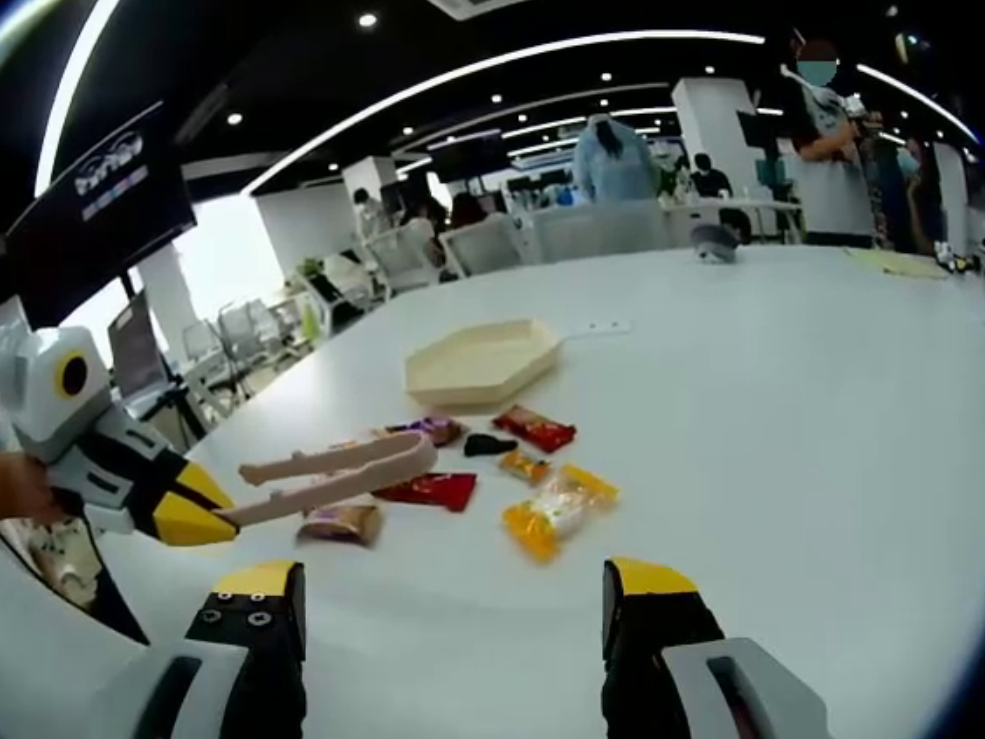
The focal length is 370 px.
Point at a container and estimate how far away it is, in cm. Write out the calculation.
Position in the image: (484, 364)
Endpoints: (405, 379), (559, 354)
Apparent span = √((559 − 405)² + (379 − 354)²) = 156 px
Physical span ≈ 19.9 cm
Distance from the camera = focal length × physical span ÷ apparent span = 370 × 19.9 ÷ 156 = 47.2 cm
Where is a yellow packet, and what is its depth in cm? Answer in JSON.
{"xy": [554, 504], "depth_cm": 23.5}
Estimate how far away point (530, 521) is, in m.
0.231
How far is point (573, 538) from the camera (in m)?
0.222
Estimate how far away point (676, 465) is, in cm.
24.4
